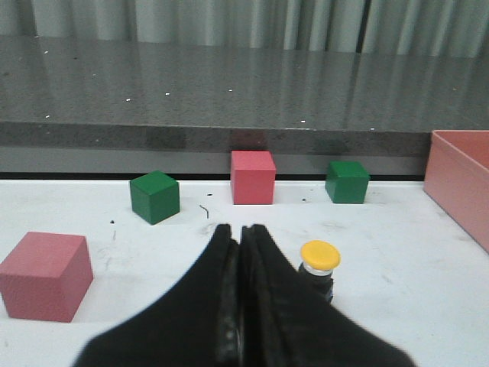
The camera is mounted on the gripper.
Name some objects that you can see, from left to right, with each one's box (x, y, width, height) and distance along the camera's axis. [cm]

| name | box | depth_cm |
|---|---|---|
| red block | [0, 232, 93, 90] | 32.9 |
| green block | [129, 171, 51, 54] | 48.1 |
| red block | [231, 151, 46, 53] | 53.0 |
| green block | [325, 161, 45, 42] | 55.8 |
| red box | [424, 130, 65, 122] | 53.6 |

